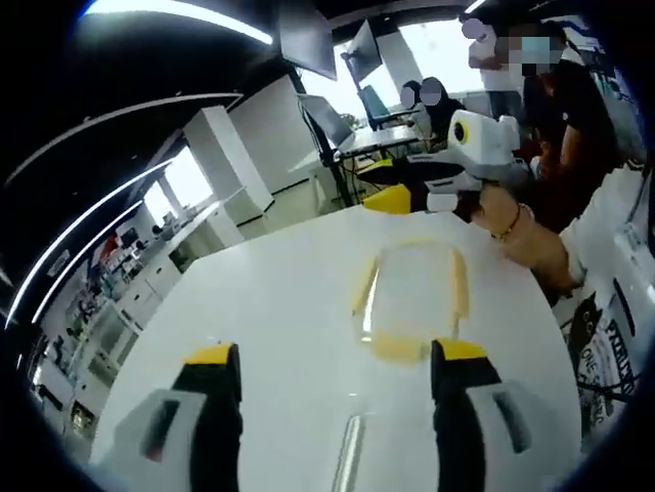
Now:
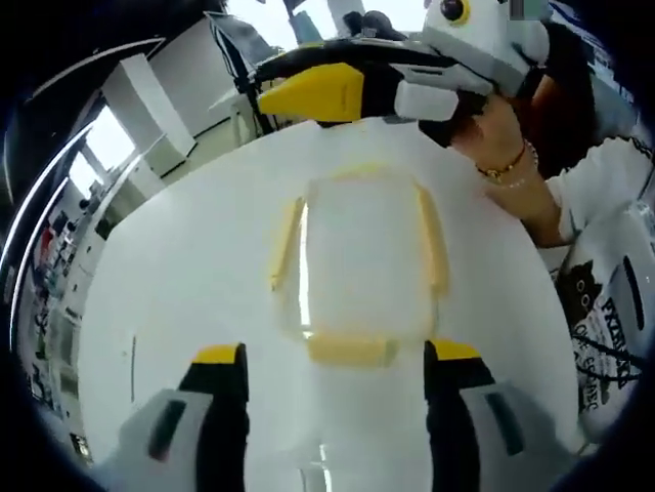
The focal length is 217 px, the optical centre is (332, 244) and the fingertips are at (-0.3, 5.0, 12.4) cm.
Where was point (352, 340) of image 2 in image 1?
[397, 343]
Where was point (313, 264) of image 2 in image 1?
[380, 300]
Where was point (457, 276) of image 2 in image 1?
[474, 306]
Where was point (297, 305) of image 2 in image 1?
[363, 320]
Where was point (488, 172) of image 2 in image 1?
[496, 236]
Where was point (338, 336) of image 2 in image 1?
[388, 340]
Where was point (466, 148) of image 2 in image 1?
[481, 222]
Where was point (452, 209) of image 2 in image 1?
[479, 265]
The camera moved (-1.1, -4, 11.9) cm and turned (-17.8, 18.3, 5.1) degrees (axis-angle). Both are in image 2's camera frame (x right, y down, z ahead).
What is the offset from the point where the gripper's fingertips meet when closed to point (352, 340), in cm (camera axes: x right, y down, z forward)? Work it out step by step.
Match in image 1: (397, 343)
Lens distortion: too large to triangulate
Depth by eye: about 16.2 cm
Right of the camera: about 1.6 cm
Down from the camera: about 7.7 cm
Offset = (right, down, depth) - fingertips = (1.6, 7.7, 16.2) - (-0.3, 5.0, 12.4) = (1.9, 2.7, 3.8) cm
If I closed now, would that point be between the fingertips? no
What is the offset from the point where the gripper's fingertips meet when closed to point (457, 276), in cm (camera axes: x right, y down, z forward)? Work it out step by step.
Match in image 1: (474, 306)
Lens distortion: too large to triangulate
Depth by eye: about 16.6 cm
Right of the camera: about 11.0 cm
Down from the camera: about 2.8 cm
Offset = (right, down, depth) - fingertips = (11.0, 2.8, 16.6) - (-0.3, 5.0, 12.4) = (11.3, -2.2, 4.2) cm
If I closed now, would that point be between the fingertips? no
